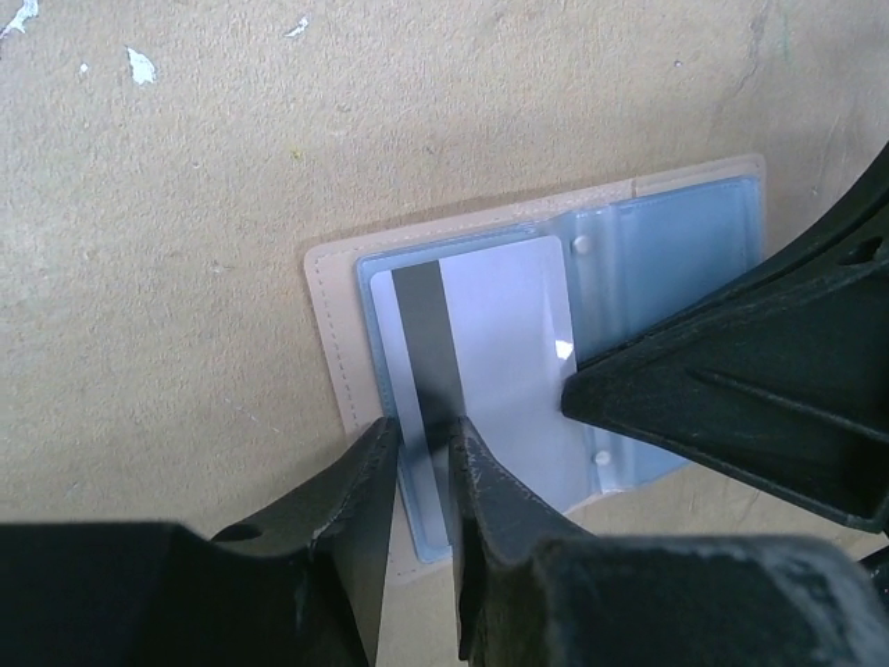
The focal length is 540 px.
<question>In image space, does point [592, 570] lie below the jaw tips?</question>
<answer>yes</answer>
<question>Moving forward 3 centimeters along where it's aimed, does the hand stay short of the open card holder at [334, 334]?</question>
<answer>no</answer>
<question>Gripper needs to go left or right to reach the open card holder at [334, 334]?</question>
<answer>left</answer>
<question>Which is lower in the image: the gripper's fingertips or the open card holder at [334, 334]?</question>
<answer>the gripper's fingertips</answer>
